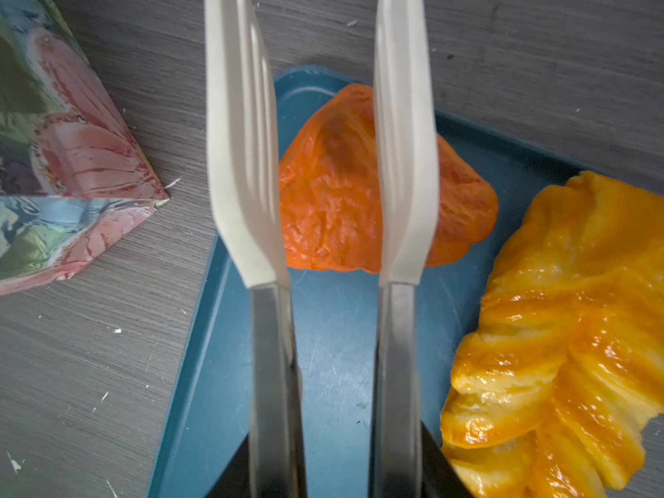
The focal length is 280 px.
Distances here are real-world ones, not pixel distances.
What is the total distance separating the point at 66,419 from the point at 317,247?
11.02 inches

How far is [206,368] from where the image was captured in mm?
207

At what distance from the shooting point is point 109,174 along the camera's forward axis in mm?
164

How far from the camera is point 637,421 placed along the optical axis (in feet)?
0.437

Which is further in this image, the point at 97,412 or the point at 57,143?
the point at 97,412

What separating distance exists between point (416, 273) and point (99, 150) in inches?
7.50

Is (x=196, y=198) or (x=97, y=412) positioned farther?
(x=97, y=412)

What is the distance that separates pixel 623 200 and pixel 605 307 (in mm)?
47

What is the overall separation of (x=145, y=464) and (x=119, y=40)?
0.304m

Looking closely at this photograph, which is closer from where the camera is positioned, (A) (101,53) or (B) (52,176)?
(B) (52,176)

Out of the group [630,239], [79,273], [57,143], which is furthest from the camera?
[79,273]

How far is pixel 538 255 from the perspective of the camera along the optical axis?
0.429ft

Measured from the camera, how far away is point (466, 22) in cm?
15.7

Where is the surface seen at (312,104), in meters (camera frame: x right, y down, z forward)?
(-0.012, -0.083, 0.172)

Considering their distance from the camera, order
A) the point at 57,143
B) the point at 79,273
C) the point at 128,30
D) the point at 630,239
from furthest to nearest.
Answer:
the point at 79,273
the point at 128,30
the point at 57,143
the point at 630,239

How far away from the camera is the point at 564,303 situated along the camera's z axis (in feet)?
0.429

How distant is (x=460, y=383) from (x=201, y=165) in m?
0.208

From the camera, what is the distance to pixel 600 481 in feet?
0.455

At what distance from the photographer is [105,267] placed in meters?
0.218

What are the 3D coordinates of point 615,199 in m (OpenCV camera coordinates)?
(0.123, -0.020, 0.118)

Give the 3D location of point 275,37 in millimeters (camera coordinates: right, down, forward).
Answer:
(-35, -123, 175)

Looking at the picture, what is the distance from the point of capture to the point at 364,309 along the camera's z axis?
0.593 ft

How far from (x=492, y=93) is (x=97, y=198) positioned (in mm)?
226
